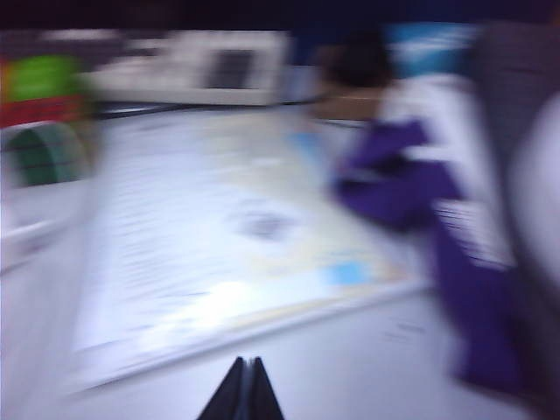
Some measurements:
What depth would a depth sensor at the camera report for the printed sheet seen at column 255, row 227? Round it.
30 cm
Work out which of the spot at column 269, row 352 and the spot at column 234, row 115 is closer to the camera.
the spot at column 269, row 352
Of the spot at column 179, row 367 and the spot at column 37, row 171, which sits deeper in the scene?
the spot at column 37, row 171
